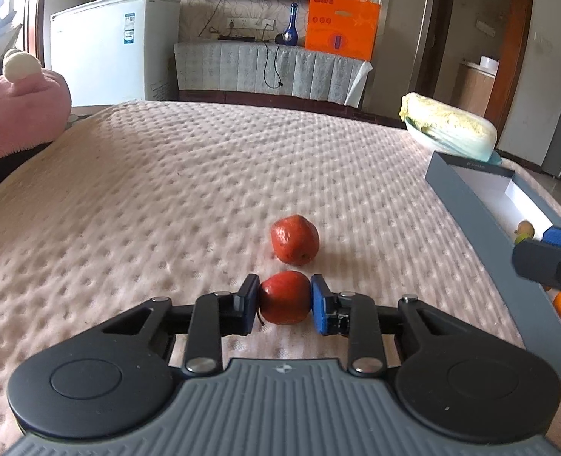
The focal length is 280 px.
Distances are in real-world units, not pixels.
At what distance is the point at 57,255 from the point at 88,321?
75mm

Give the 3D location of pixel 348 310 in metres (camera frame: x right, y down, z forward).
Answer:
(0.027, 0.033, 0.106)

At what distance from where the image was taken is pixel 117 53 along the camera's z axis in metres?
1.235

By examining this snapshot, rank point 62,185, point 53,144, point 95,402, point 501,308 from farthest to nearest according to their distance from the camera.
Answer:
1. point 53,144
2. point 62,185
3. point 501,308
4. point 95,402

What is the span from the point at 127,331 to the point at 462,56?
3927 mm

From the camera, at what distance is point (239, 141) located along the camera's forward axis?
0.357m

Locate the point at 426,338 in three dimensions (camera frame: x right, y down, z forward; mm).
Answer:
(41, 31, 67)

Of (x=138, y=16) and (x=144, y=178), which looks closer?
(x=144, y=178)

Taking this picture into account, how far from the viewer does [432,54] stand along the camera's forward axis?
254.7cm

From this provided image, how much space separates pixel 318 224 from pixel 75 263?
20.5 centimetres

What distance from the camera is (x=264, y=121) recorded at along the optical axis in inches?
16.86

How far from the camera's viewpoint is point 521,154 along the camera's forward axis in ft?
6.656

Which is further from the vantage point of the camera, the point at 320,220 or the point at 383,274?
the point at 320,220

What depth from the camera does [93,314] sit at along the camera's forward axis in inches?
5.69

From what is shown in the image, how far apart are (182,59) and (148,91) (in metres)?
0.299

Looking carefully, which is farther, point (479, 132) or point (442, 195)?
point (479, 132)

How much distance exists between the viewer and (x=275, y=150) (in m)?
0.349

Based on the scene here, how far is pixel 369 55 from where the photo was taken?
4.570 feet

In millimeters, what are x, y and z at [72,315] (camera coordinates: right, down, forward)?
(-134, 58, 139)

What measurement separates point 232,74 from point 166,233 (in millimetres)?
1656

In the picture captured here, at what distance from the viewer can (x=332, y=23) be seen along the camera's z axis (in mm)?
1298

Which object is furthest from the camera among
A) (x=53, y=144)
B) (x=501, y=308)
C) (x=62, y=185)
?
(x=53, y=144)

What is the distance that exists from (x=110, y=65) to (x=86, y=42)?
26.7 cm
